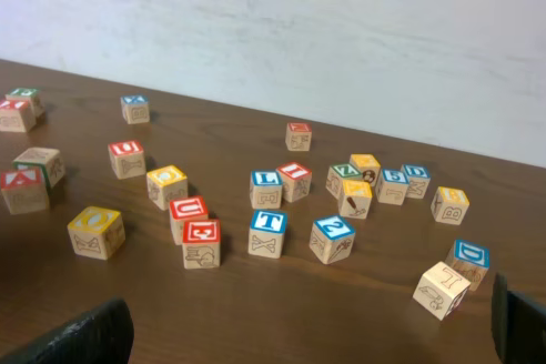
Can I get the width of the pale block at x=332, y=234 (centimetres)? 4.0 cm
What's the depth of the pale block at x=332, y=234 in this frame (centimetres)? 31.8 cm
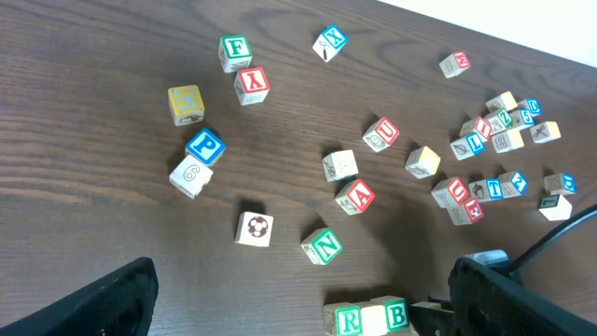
What's the depth of the pale block at x=256, y=223 in this frame (centimetres)? 30.5 cm
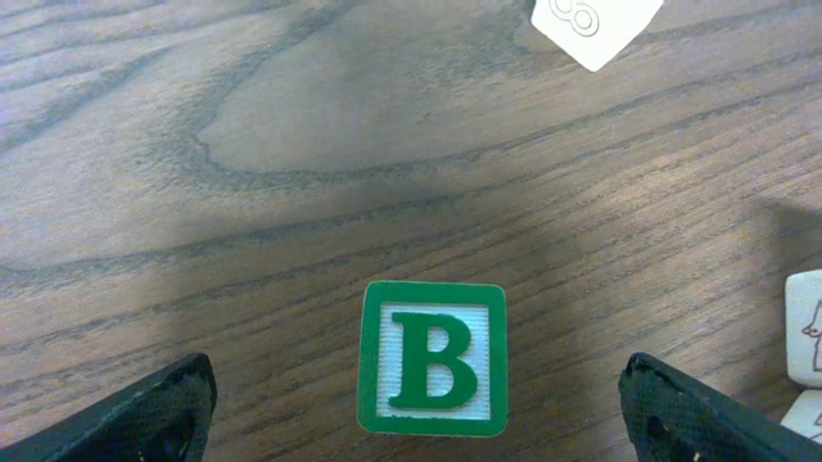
What's the depth of the block at x=432, y=380 in this frame (centimetres)? 8.4 cm
